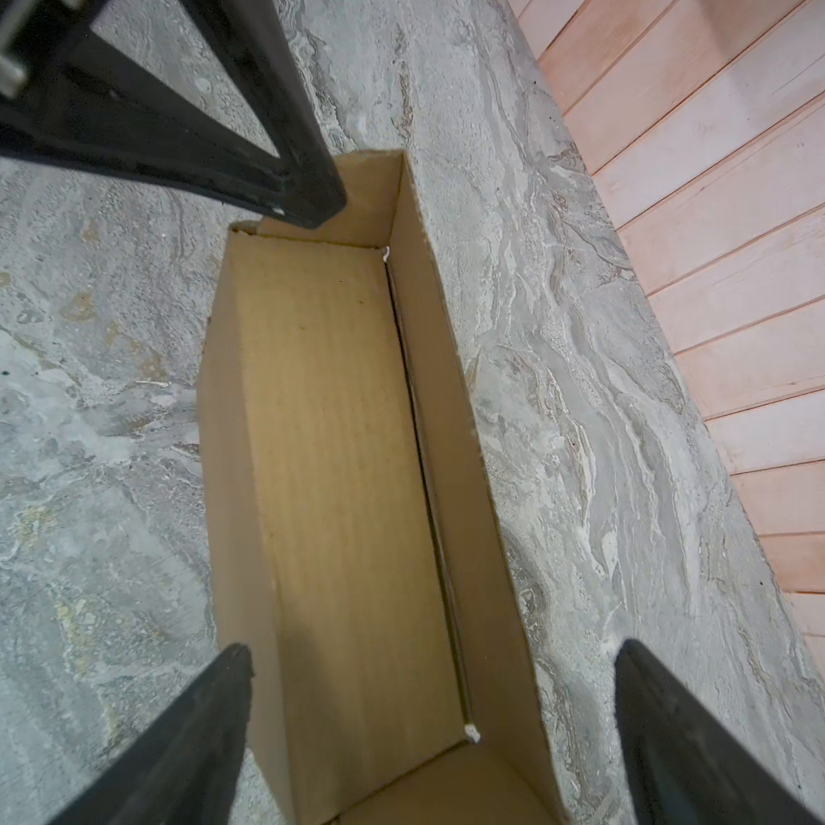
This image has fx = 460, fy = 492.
- the box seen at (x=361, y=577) horizontal side vs hand: left
- the box along-axis offset from the gripper tips: 0.03 m
